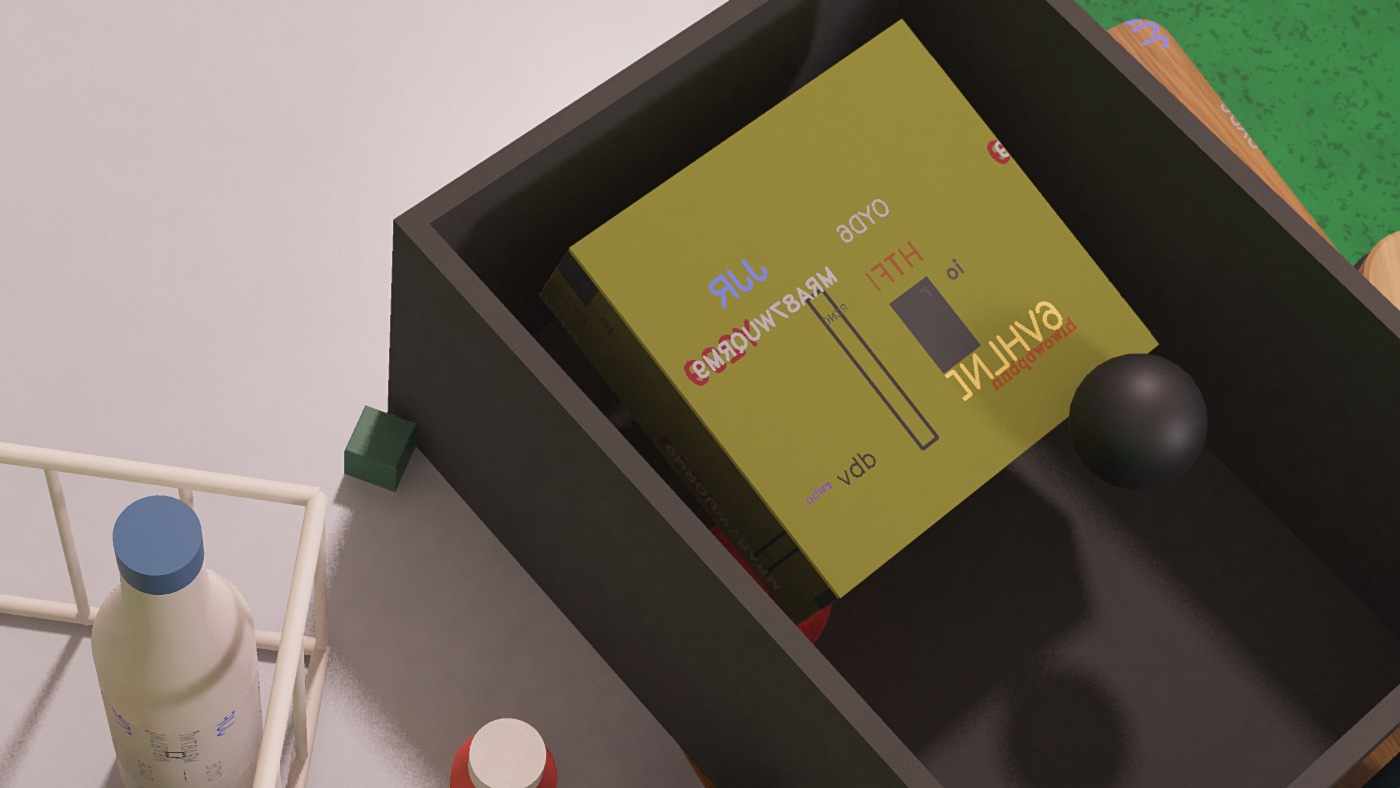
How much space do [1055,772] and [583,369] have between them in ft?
0.92

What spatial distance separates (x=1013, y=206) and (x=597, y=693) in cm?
27.6

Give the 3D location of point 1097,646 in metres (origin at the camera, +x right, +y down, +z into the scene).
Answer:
(0.178, 0.113, 1.152)

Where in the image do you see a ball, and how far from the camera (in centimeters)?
(1137, 421), 102.4 centimeters

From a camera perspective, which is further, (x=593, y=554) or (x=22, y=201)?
(x=22, y=201)

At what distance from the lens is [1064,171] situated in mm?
1168

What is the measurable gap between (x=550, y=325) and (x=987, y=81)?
230 mm

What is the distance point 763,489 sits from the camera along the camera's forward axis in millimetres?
1022

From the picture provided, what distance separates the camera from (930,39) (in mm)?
1192

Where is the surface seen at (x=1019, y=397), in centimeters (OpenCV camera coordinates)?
(13.2, 0.1, 106.3)

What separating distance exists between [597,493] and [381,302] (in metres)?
0.23

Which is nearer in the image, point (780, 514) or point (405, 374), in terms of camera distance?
point (780, 514)

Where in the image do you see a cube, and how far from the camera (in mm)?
(380, 448), 1130 mm

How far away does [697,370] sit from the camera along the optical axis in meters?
1.03

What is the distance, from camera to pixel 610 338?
1.05 meters

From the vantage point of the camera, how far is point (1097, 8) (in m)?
2.08

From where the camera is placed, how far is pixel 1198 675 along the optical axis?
3.777ft

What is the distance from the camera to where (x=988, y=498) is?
3.869ft

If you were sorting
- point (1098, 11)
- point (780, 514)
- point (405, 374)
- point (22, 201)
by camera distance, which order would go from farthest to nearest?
point (1098, 11) > point (22, 201) > point (405, 374) > point (780, 514)
